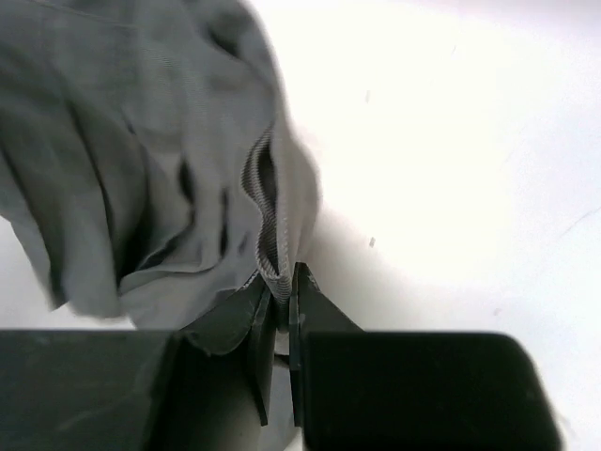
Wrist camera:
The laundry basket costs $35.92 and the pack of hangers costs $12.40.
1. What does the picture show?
A black two-fingered gripper is pinching a piece of crumpled grey cloth over a white surface.
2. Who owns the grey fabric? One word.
Unknown
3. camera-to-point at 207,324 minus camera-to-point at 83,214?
-171 millimetres, approximately.
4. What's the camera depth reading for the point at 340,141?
About 436 millimetres from the camera.
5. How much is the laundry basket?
$35.92
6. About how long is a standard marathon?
About 42.2 kilometres
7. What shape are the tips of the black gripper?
Narrow and tapered
